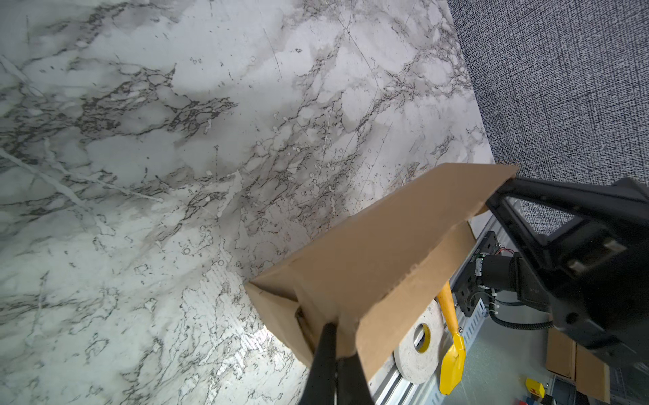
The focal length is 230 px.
Q1. If I crop the image to keep only what lies left of the gripper, will the white tape roll still be in the crop?
A1. no

Q2. Which sideways direction, left or right, would bring the gripper nearer to the white tape roll as the camera sees it?
A2. right

